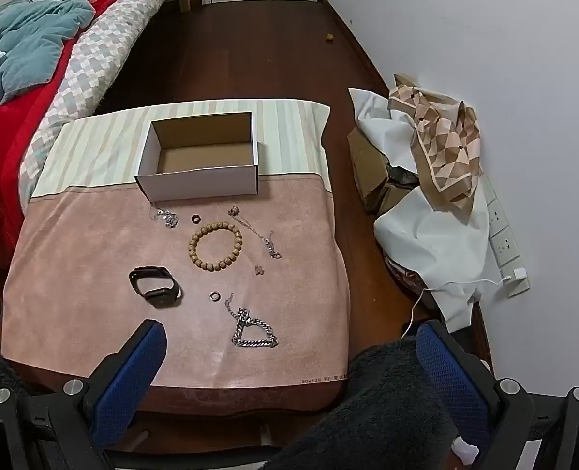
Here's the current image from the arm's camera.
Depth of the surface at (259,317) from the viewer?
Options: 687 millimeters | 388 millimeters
388 millimeters
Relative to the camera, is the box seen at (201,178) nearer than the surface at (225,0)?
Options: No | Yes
Yes
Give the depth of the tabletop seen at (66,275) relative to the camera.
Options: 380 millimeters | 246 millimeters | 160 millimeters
380 millimeters
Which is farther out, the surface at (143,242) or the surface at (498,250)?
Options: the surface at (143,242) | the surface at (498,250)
the surface at (498,250)
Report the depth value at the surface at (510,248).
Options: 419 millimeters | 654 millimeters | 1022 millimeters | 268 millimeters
654 millimeters
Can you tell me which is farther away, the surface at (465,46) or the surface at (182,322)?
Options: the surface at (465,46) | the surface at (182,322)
the surface at (465,46)
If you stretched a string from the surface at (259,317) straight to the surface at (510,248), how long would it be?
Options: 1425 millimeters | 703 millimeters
703 millimeters
